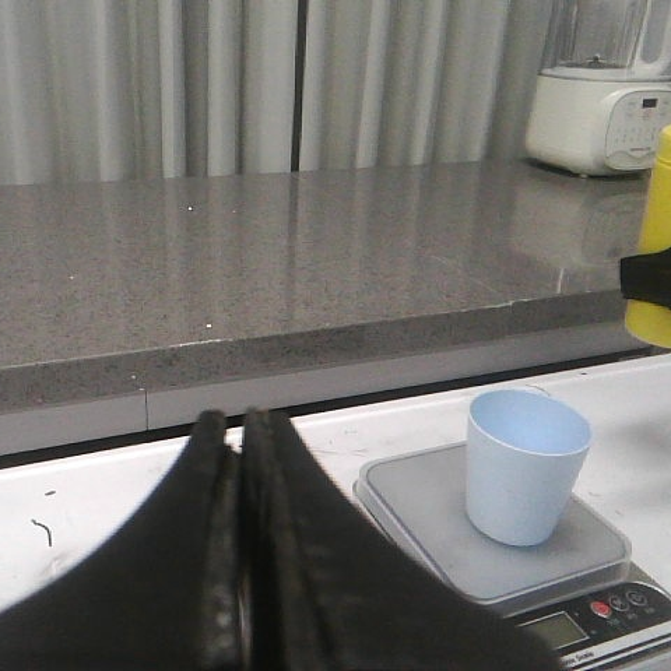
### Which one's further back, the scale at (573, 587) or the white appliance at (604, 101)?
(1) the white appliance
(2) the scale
1

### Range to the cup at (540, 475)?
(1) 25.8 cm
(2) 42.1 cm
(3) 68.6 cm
2

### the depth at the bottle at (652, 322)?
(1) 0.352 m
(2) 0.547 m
2

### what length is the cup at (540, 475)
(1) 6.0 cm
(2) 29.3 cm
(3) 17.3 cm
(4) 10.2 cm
4

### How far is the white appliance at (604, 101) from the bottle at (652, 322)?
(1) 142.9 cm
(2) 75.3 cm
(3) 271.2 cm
2

